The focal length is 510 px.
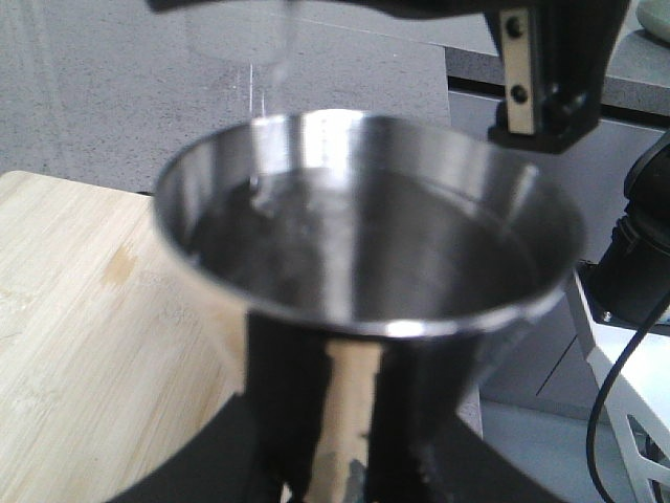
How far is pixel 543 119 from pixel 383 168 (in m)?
0.039

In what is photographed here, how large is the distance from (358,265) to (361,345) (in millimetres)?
78

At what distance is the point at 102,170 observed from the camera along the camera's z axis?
15.22 inches

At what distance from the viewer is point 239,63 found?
1.888 feet

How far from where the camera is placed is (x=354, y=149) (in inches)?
4.76

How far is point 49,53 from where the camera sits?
0.524m

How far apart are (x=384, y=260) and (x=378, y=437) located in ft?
0.217

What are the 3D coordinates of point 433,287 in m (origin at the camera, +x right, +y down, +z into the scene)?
(0.023, 0.014, 0.123)

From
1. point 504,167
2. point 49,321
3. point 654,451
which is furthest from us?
point 654,451

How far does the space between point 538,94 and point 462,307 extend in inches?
2.03

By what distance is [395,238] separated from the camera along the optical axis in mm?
125

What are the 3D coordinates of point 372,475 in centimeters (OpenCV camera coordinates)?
(0.5, 3.3, 7.1)

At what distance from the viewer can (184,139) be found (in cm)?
43.6

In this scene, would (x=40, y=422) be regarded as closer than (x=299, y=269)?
No

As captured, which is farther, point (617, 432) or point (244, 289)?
point (617, 432)

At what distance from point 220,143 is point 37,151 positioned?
0.354 meters

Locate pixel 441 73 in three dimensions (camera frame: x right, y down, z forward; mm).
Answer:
(130, -193, 641)

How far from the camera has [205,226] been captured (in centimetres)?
10.3

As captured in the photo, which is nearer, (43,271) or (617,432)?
(43,271)

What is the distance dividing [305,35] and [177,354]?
0.530 metres

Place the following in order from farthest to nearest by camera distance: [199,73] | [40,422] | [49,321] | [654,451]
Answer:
[199,73] → [654,451] → [49,321] → [40,422]

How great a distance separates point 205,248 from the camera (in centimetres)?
10.3

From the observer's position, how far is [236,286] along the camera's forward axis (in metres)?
0.109
